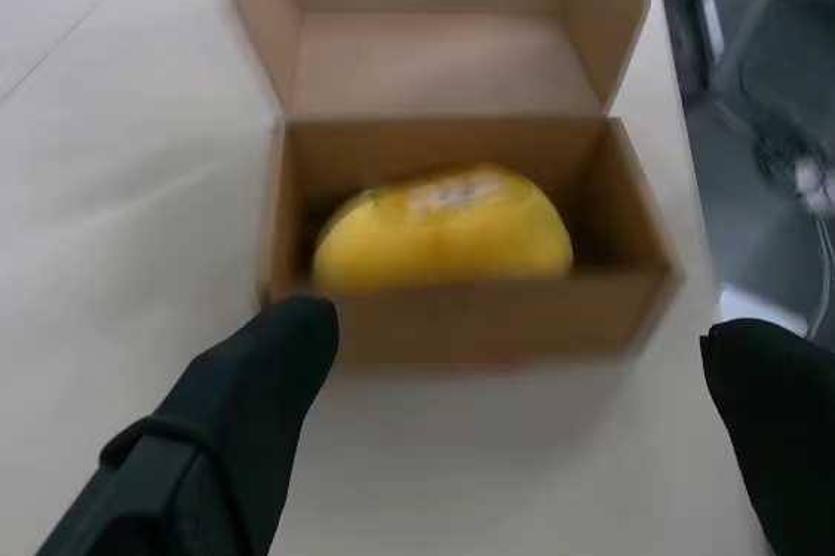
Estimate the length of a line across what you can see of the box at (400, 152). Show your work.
Actual span ~ 14.8 cm
Endpoints: (272, 164), (625, 133)
Span in pixels = sqrt((625 - 272)**2 + (164 - 133)**2) = 354 px
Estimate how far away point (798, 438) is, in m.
0.076
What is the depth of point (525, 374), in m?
0.242
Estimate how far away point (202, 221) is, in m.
0.286
